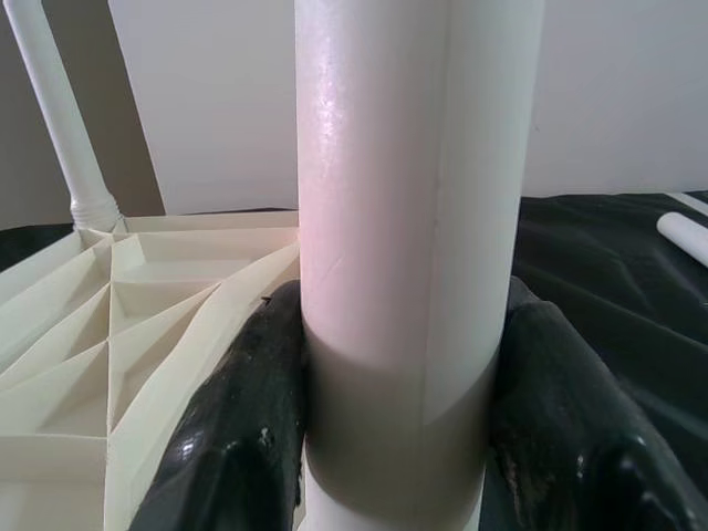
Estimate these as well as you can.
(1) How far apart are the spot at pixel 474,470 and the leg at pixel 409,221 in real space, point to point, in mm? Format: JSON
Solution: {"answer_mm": 46}
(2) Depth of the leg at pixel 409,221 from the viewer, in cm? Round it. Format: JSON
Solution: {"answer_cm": 6}
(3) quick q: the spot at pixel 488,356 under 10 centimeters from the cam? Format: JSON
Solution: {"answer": true}
